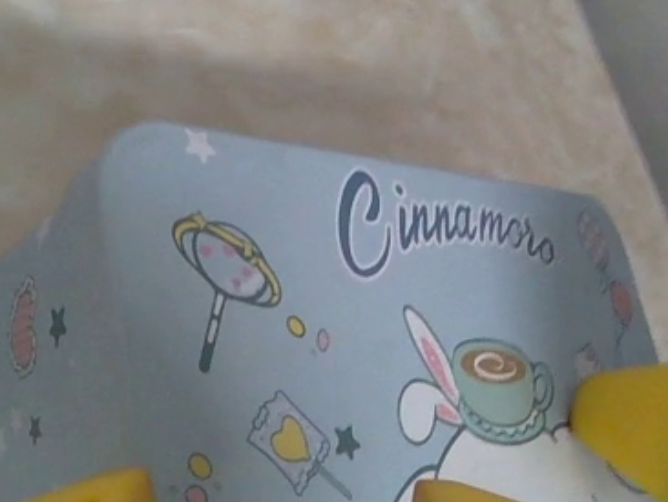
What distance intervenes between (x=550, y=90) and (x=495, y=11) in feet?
0.179

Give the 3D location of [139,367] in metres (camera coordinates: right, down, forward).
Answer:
(-0.028, 0.017, 0.102)

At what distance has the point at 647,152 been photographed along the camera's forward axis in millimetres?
548

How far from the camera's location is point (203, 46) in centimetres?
23.5

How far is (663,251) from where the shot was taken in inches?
17.73

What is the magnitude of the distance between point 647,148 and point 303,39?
36.6 cm

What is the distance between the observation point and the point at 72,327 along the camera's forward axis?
0.377 ft

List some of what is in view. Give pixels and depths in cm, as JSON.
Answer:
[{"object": "printed lid", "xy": [311, 336], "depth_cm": 12.6}]

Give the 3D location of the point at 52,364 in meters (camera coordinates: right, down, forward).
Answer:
(-0.049, 0.020, 0.121)

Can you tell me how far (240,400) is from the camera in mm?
112

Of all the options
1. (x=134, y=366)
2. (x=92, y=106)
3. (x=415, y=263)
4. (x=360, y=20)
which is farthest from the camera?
(x=360, y=20)

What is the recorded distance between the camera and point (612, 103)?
472mm

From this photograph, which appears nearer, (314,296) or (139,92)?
(314,296)

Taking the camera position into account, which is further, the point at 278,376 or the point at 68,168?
the point at 68,168

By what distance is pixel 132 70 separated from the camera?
21.2 centimetres

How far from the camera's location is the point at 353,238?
0.141 meters

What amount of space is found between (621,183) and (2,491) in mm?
394

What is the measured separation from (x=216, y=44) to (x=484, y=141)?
0.499 ft
